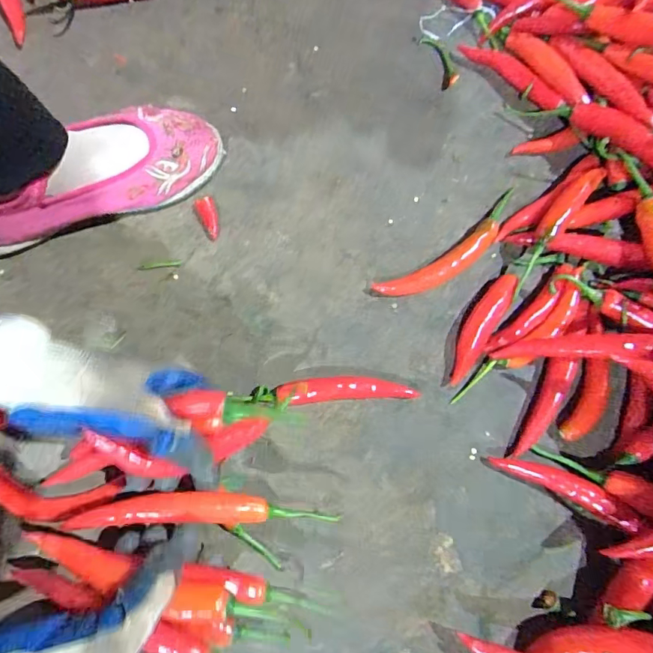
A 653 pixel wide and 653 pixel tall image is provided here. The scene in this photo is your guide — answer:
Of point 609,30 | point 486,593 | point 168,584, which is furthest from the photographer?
point 609,30

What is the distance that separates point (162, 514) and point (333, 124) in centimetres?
36.6

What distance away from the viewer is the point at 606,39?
15.72 inches

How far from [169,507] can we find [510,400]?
272mm

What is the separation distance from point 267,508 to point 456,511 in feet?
0.483

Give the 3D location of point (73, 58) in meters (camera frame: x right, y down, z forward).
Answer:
(-0.251, -0.266, 0.456)

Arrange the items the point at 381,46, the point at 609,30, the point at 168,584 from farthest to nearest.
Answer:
1. the point at 381,46
2. the point at 609,30
3. the point at 168,584

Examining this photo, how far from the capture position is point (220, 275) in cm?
40.5

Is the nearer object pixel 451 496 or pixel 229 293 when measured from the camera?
pixel 451 496

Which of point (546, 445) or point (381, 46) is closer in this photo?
point (546, 445)

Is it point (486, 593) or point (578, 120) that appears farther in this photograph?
point (578, 120)

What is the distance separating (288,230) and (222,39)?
222mm

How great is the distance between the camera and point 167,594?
26.1cm

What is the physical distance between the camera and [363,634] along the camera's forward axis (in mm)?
336

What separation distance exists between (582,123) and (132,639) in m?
0.497

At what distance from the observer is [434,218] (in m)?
0.416

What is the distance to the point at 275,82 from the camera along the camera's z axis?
0.450 metres

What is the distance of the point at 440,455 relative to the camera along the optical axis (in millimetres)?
367

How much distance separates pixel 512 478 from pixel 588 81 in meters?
0.352

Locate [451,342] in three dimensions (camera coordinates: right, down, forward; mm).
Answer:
(105, 14, 388)

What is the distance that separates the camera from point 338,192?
1.393 ft

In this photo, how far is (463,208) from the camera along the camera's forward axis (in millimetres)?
417

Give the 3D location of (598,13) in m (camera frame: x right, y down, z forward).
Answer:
(0.234, -0.269, 0.396)
